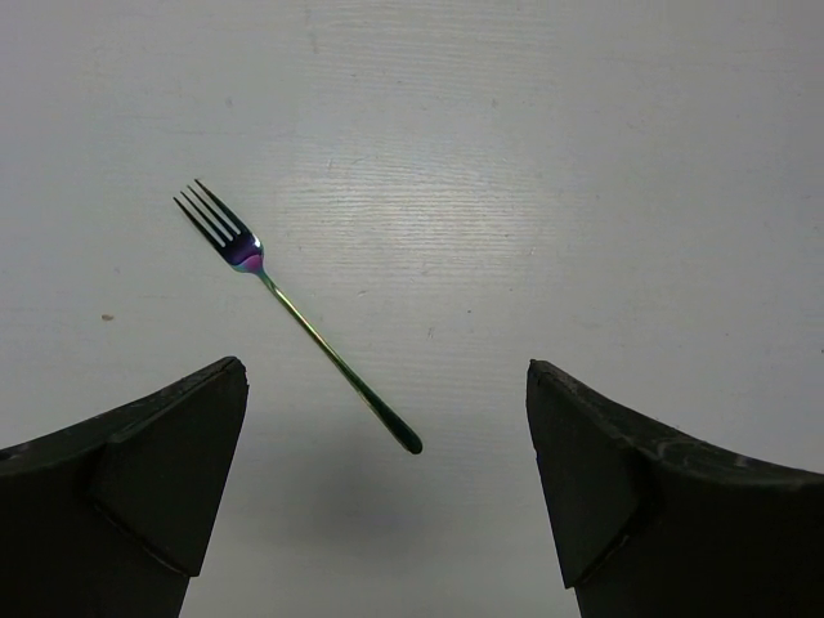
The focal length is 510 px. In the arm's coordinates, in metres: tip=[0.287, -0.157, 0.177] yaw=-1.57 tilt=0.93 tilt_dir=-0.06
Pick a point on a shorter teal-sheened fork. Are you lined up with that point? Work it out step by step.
Shorter teal-sheened fork: pixel (219, 224)
Spot straight below the gripper: (372, 353)
Offset right in the picture: about -0.094 m
Offset up in the picture: about 0.079 m
Picture right, in the arm's axes = (cos(yaw), sin(yaw)) = (cos(-1.57), sin(-1.57)) = (0.001, -1.000)
Picture up, in the arm's axes = (-sin(yaw), cos(yaw)) = (1.000, 0.001)
Move = offset right * picture right + offset up * picture up = -0.094 * (0.001, -1.000) + 0.079 * (1.000, 0.001) = (0.079, 0.094) m
Goal = tip + move = (0.287, -0.157) + (0.079, 0.094) = (0.366, -0.063) m
Length of the move = sqrt(0.079^2 + 0.094^2) = 0.123 m
Lined up (within 0.02 m)? 0.123 >= 0.02, so no
